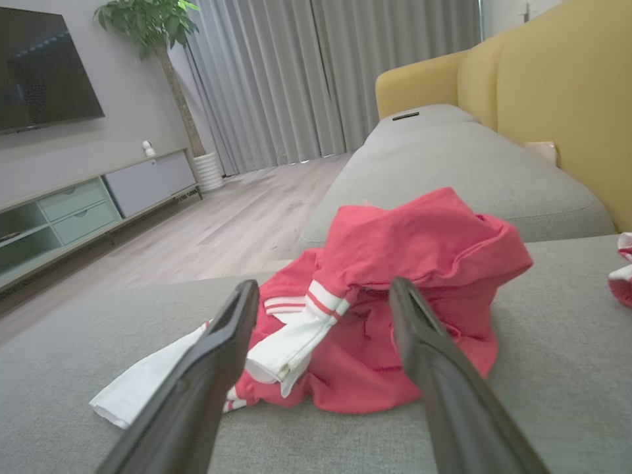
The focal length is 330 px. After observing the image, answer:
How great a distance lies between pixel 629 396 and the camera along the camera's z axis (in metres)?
0.167

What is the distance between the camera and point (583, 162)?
638 mm

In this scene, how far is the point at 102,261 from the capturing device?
82.44 inches

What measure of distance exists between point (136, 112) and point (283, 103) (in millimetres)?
1505

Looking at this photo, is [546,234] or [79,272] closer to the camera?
[546,234]

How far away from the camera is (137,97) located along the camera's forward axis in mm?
3062

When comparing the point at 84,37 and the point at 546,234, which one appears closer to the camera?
the point at 546,234

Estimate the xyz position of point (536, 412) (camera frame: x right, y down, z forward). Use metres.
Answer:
(0.126, 0.099, 0.172)

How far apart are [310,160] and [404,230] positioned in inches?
151.23

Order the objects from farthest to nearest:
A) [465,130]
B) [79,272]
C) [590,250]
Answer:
[79,272]
[465,130]
[590,250]

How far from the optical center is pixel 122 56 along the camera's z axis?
116.57 inches

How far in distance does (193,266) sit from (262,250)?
0.356 metres

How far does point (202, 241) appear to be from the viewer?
1953 millimetres

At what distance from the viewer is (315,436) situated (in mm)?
192

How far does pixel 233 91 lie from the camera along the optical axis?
151.96 inches

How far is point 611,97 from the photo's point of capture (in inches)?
21.13

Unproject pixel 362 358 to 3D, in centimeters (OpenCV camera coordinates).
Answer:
(3.1, 8.2, 21.4)

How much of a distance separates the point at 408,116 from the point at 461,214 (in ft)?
6.325

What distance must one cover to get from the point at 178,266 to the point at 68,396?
4.751 ft

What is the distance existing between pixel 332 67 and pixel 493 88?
2.450 metres

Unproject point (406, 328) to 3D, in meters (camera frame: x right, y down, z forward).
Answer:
(0.025, 0.025, 0.087)

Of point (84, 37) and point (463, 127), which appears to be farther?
point (84, 37)

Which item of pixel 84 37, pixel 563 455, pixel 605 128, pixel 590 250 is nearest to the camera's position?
pixel 563 455
